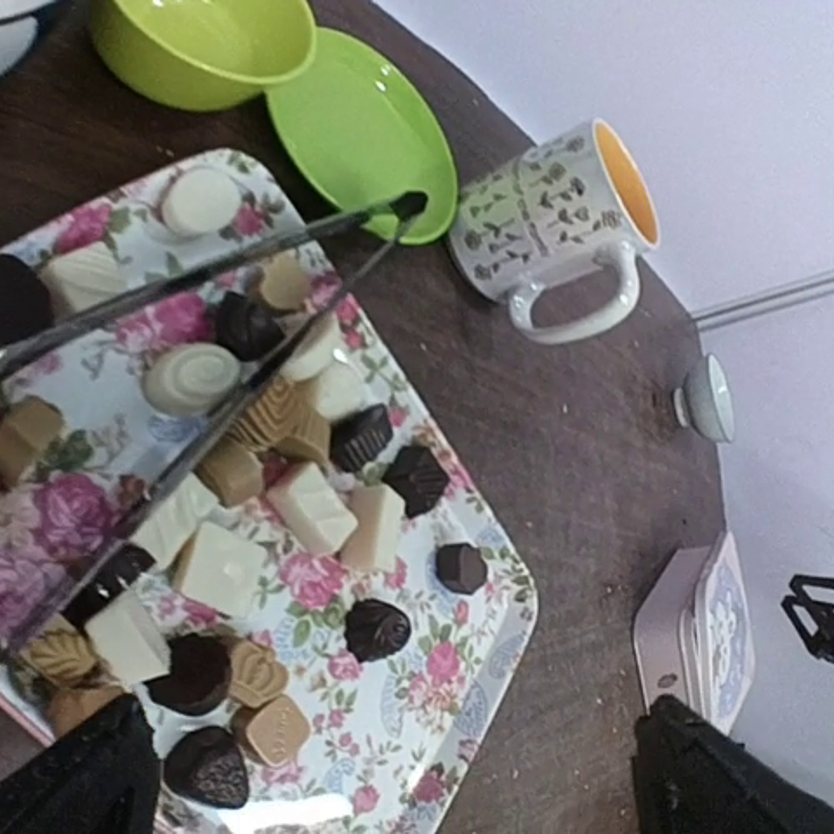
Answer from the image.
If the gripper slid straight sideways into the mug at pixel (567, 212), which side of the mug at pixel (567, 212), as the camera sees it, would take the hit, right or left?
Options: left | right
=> left
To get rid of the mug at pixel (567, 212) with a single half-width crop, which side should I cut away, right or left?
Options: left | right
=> right
